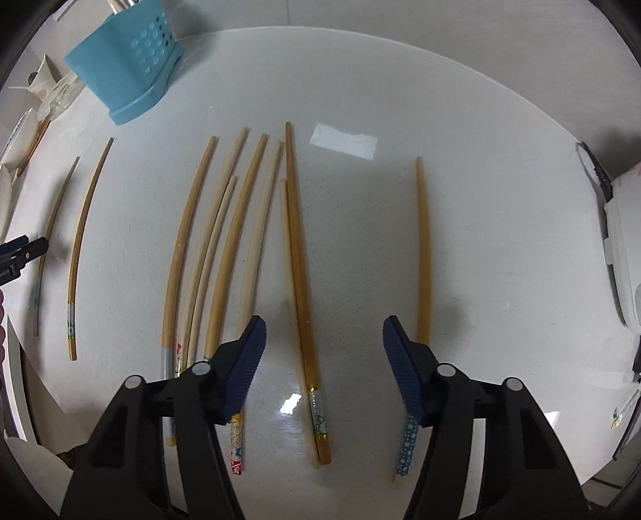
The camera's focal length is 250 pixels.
camera range to the chopsticks at pixel (224, 248) ... 14.8 cm
camera range to point (408, 60) ... 19.9 cm
camera range to the table at pixel (481, 240) ... 15.3 cm
camera range to point (187, 149) ... 16.8 cm
camera range to point (513, 291) ... 14.5 cm
camera range to point (474, 385) ... 6.8 cm
